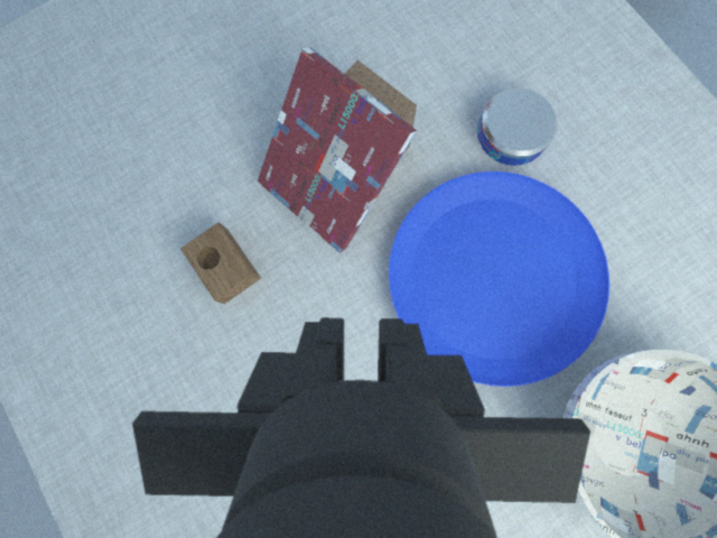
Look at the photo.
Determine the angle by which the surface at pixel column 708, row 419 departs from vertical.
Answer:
43 deg
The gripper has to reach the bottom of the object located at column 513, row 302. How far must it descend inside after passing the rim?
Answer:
18 millimeters
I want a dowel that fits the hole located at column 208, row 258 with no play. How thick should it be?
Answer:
26 millimeters
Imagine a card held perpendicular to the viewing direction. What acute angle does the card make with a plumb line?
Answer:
79 deg
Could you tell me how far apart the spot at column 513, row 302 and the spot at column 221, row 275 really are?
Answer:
328 millimeters
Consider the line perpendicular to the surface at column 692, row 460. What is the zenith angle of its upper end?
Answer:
38 deg
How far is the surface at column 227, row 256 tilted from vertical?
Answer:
90 deg
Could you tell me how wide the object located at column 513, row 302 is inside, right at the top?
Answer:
238 millimeters
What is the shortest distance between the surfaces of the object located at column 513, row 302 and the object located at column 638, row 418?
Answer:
22 millimeters
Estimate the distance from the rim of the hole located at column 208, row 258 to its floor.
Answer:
19 millimeters
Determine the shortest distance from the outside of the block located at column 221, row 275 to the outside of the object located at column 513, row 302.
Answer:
148 millimeters
